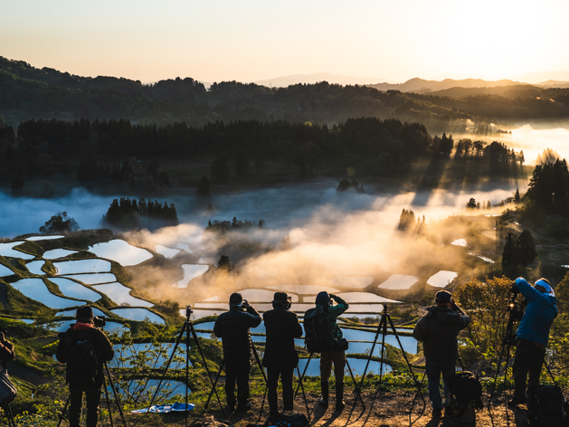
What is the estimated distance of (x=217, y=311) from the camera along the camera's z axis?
65453 millimetres

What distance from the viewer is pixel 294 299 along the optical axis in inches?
3116

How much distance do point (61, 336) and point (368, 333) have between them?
40.4 m

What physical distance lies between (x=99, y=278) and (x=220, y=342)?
121 feet

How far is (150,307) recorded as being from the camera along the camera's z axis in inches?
2248

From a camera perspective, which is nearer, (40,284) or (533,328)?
(533,328)

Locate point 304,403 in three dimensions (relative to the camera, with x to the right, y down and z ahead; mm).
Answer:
(606, 5832, 14937)

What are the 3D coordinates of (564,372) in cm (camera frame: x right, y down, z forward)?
(1138, 645, 1997)

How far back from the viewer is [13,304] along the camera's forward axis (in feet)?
155

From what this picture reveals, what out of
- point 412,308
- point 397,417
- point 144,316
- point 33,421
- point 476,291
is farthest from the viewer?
point 412,308

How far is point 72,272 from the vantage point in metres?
67.4

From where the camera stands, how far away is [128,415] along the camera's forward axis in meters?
13.9

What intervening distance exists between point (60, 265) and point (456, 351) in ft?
223

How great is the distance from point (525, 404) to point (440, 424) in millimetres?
2744

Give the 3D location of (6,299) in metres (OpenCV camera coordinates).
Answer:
(-27.24, 8.49, 47.67)

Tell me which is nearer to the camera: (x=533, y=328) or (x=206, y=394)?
(x=533, y=328)

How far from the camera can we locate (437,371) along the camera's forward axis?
1211 cm

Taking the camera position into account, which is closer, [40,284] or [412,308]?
[40,284]

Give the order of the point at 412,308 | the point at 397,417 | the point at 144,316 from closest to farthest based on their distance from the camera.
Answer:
the point at 397,417
the point at 144,316
the point at 412,308

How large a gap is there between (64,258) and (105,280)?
12820 mm

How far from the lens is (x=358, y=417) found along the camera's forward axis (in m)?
13.2

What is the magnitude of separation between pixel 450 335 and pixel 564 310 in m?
50.4

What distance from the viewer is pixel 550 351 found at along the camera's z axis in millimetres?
34148
